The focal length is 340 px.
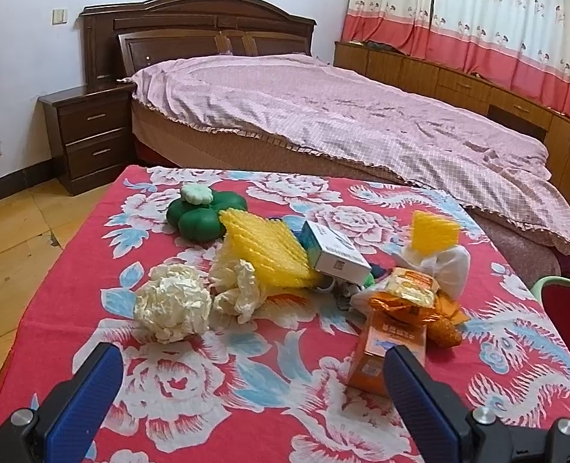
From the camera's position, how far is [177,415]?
19.1 centimetres

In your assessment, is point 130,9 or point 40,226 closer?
point 40,226

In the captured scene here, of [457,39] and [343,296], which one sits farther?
[457,39]

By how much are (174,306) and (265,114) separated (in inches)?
40.36

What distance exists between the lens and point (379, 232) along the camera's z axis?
416 mm

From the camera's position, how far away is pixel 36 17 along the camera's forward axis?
1105 millimetres

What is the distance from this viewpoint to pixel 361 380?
217mm

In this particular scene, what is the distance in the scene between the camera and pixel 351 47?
3091 mm

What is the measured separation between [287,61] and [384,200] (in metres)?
2.096

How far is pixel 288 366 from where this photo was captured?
23.8 cm

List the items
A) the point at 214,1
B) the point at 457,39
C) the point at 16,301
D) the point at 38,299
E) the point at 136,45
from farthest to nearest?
1. the point at 457,39
2. the point at 214,1
3. the point at 136,45
4. the point at 16,301
5. the point at 38,299

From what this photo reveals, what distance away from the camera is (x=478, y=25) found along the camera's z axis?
2386mm

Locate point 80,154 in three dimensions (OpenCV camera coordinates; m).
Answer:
(-0.994, -0.401, 1.399)

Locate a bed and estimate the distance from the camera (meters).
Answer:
(345,122), 1.043 meters

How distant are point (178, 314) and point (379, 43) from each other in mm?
3525

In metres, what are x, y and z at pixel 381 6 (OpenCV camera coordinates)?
(1.056, -2.354, 2.823)

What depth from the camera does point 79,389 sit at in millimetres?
71

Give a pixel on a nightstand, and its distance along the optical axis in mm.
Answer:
[87, 135], 1386 mm

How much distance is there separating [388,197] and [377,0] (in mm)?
3429
